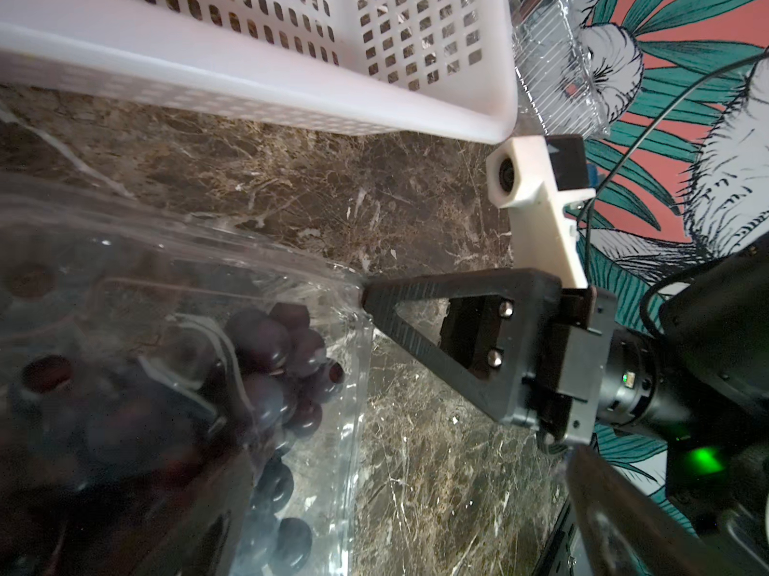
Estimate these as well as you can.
Where is the container located at (119, 273) left-right relative to the gripper fingers, and how far (cm)? Round it. Return JSON. Positive means right.
=> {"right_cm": -12}
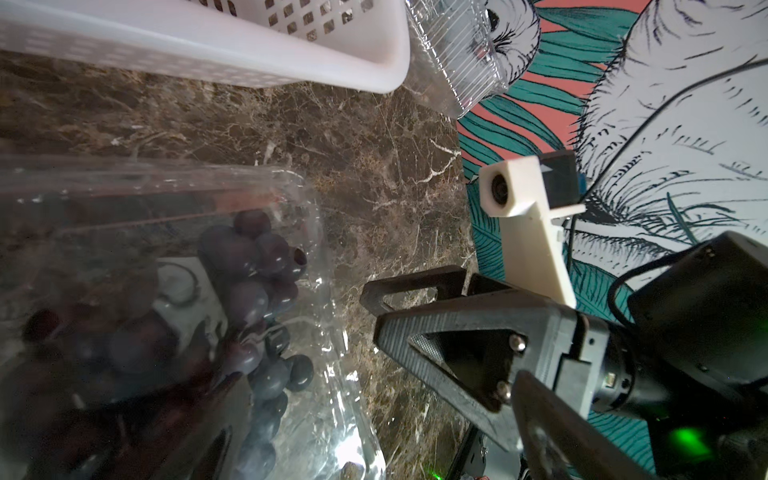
Where is the white basket located at (257, 44) left-right relative to the gripper fingers, and how far (cm)? Round it. Return JSON. Count right as positive.
=> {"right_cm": -4}
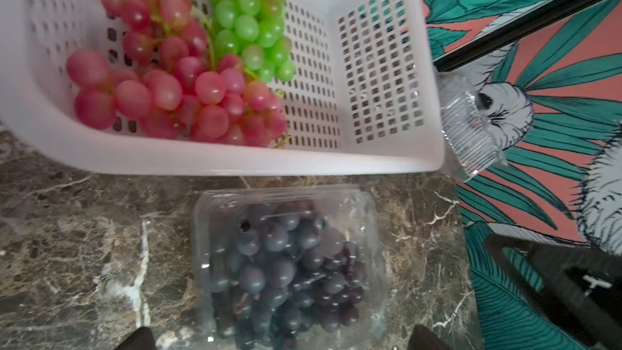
Where is the white basket located at (361, 93) left-right relative to the gripper fingers, and how far (cm)? Round it. Return JSON. Count right as positive.
=> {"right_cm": 11}
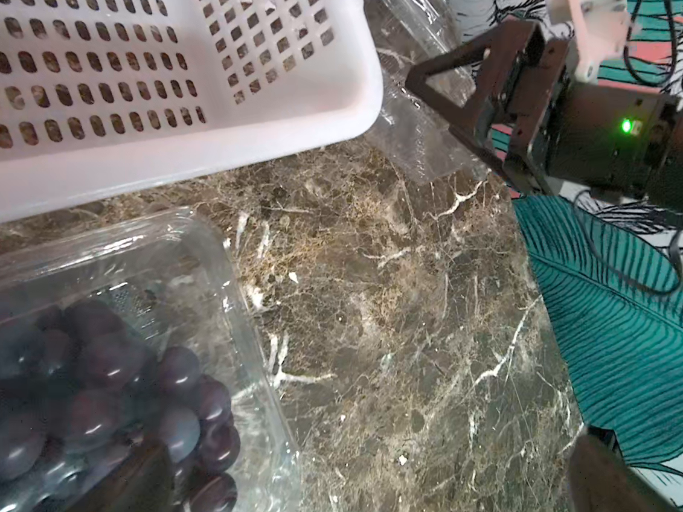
Where is the white basket located at (128, 38) left-right relative to the gripper fingers, and how far (cm)? Round it. Return JSON. Use signs: + is right.
=> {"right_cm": -13}
